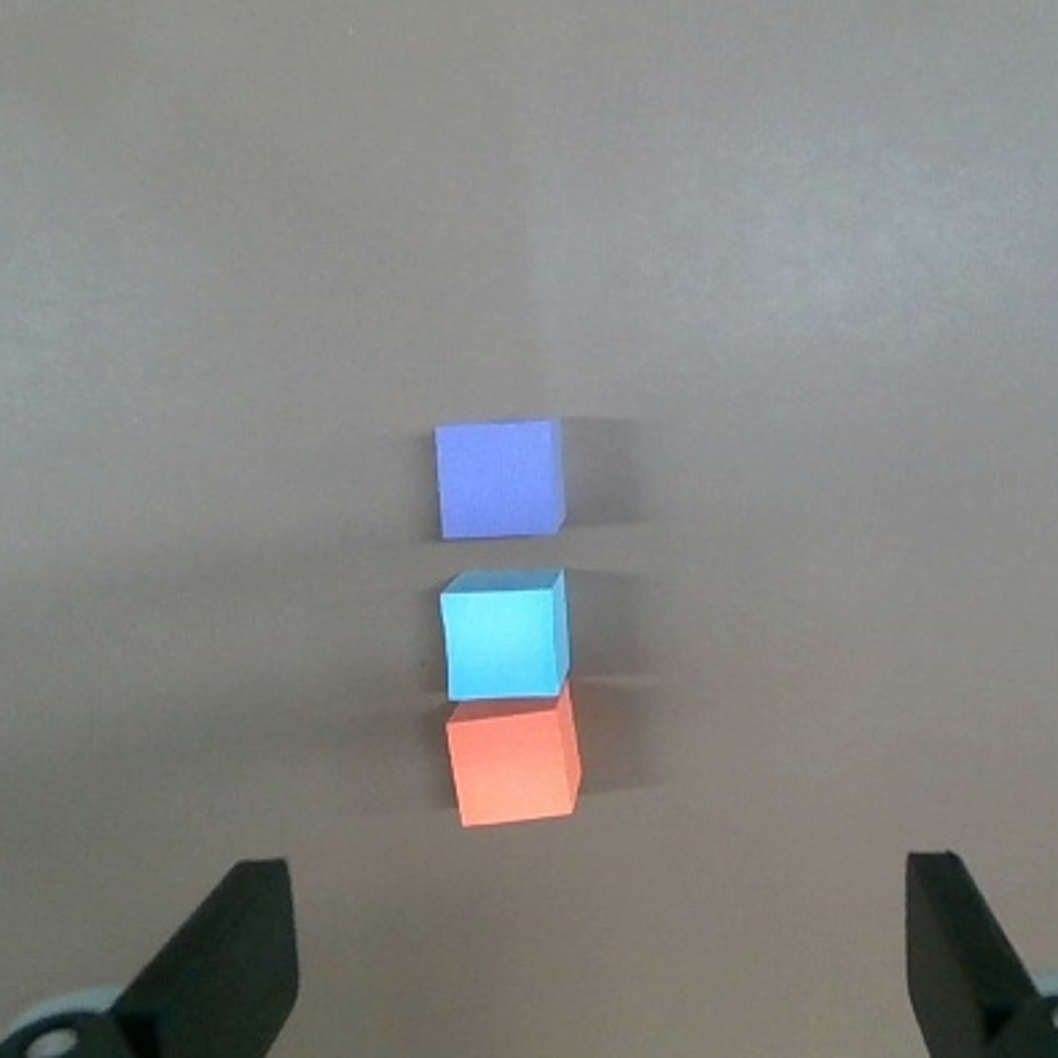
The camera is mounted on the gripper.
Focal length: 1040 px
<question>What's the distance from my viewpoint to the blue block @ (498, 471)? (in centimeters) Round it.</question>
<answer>about 55cm</answer>
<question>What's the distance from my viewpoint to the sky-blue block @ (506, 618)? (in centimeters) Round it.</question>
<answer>about 55cm</answer>
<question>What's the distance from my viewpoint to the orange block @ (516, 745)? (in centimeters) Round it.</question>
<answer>about 56cm</answer>
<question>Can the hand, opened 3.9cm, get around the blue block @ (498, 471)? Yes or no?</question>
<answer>no</answer>
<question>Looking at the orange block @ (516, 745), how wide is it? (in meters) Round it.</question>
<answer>about 0.07m</answer>
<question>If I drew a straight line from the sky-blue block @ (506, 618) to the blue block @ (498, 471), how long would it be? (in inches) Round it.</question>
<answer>about 3in</answer>
